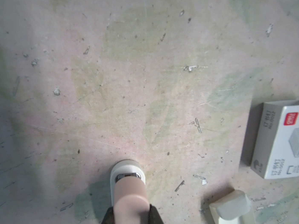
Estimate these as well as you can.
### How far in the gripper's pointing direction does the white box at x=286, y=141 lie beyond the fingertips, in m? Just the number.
0.027

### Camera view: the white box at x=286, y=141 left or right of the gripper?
right

